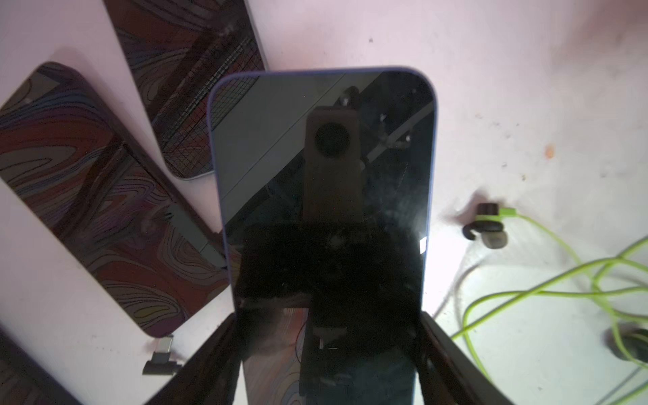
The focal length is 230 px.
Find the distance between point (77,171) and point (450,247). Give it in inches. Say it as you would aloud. nine inches
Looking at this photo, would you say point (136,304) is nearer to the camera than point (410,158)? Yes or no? no
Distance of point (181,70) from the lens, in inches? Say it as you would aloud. five inches
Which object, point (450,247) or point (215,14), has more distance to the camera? point (450,247)
